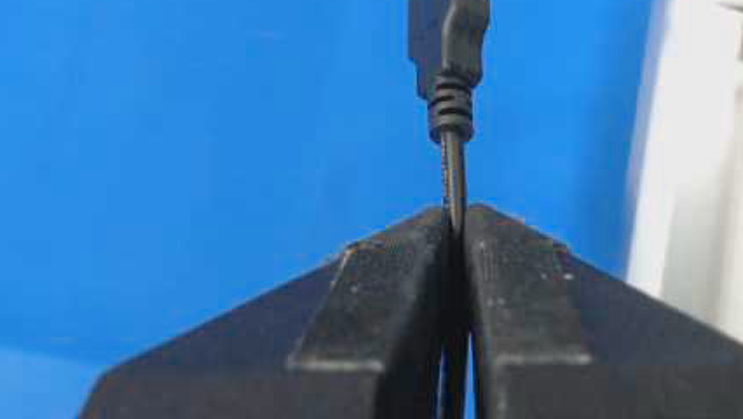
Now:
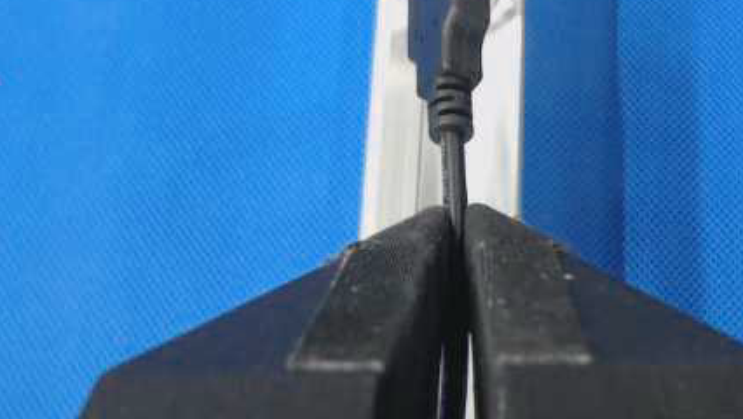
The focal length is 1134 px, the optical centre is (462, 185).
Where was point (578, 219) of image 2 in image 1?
out of view
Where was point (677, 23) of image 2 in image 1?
out of view
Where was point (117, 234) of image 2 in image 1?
[383, 204]
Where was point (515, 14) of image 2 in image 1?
out of view
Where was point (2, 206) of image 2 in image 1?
[272, 163]
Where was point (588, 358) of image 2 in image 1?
on the gripper
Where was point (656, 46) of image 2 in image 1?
out of view
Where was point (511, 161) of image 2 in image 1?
out of view
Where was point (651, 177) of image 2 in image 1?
out of view
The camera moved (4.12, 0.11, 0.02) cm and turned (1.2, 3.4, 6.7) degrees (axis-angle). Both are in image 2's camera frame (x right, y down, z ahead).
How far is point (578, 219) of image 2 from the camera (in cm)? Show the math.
In image 1: out of view, so can't triangulate
Depth by eye ~ 23.4 cm
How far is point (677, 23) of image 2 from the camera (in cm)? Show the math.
In image 1: out of view, so can't triangulate
Depth by eye ~ 25.3 cm
